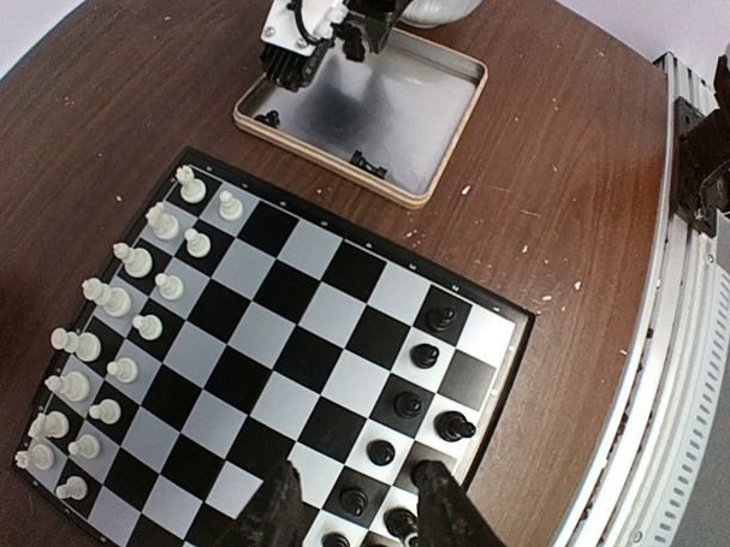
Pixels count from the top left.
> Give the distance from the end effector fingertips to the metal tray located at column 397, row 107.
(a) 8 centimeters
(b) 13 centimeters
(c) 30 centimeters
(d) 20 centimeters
(c)
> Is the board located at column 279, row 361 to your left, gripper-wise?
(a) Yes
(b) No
(a)
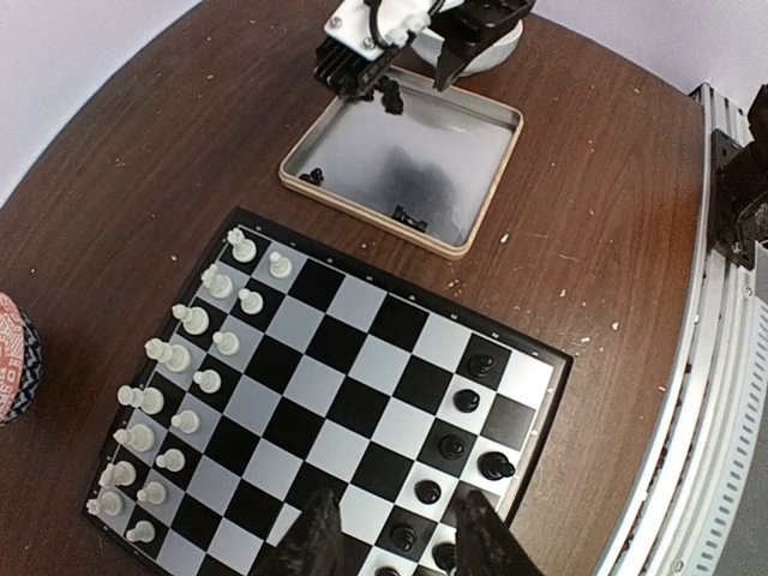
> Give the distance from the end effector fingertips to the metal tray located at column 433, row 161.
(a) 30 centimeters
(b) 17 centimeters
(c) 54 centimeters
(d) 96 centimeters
(a)
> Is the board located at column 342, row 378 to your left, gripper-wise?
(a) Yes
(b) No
(a)
